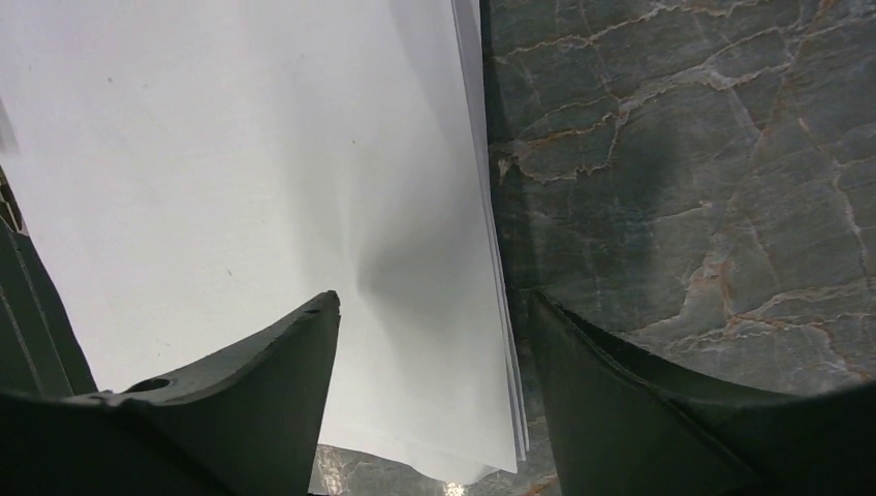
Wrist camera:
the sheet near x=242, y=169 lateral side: left
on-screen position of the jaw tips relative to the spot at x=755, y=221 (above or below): below
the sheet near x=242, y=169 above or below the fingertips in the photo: above
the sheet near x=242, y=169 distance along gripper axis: 51 millimeters
